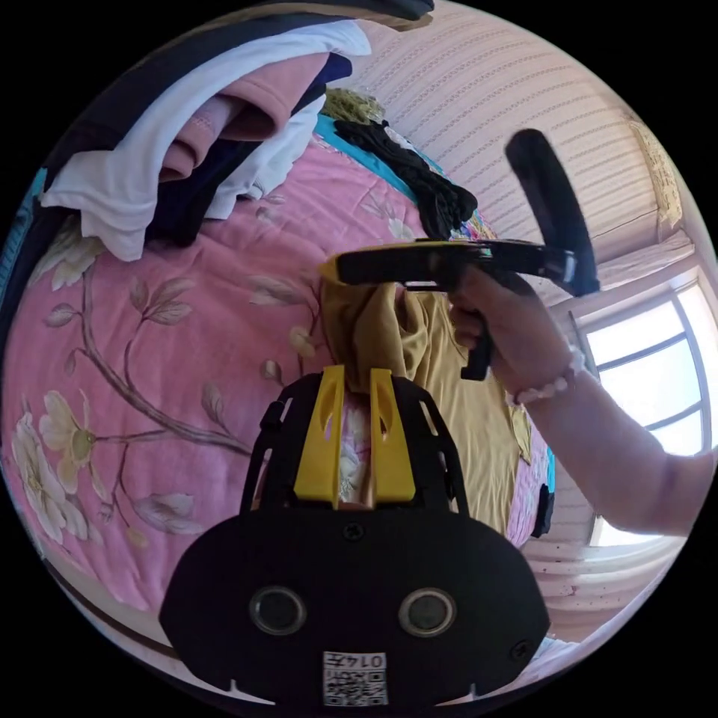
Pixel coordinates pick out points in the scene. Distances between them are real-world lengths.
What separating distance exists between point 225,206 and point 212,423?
247 millimetres

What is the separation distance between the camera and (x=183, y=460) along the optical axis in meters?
0.124

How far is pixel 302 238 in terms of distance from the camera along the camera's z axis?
0.810 feet

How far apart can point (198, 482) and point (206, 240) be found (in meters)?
0.250

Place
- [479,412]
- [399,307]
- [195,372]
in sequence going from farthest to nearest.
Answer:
1. [479,412]
2. [399,307]
3. [195,372]

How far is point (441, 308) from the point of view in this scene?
15.85 inches

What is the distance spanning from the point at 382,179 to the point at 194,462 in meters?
0.749

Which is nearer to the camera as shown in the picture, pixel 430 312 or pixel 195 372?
pixel 195 372

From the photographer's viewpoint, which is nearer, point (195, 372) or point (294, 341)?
point (195, 372)

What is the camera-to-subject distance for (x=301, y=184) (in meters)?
0.276

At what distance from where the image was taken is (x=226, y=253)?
0.608ft

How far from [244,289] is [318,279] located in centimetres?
9.2

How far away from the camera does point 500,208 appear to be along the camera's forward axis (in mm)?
1373

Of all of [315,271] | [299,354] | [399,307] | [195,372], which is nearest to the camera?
[195,372]

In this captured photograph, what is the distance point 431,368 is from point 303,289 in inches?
9.22

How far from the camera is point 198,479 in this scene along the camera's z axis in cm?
12.7

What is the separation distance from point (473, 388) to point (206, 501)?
0.498 metres

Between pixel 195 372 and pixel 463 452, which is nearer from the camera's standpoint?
pixel 195 372

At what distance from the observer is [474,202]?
0.654 metres

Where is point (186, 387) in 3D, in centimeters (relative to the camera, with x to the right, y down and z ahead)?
(-14.7, 1.8, 13.8)

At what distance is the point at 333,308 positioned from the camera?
0.229 meters

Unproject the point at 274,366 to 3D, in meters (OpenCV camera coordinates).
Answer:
(-0.083, 0.001, 0.185)

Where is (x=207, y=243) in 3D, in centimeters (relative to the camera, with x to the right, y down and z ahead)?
(-17.7, -13.9, 17.5)
